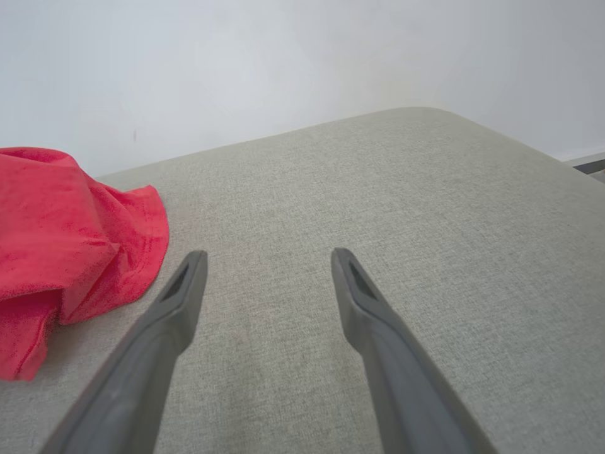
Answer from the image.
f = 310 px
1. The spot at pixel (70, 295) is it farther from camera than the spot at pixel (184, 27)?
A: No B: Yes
A
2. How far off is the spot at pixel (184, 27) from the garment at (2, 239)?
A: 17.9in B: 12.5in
A
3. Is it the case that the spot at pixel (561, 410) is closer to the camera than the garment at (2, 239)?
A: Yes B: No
A
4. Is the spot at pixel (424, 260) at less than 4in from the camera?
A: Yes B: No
B
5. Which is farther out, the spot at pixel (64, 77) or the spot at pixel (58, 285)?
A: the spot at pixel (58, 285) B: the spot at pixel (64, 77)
B
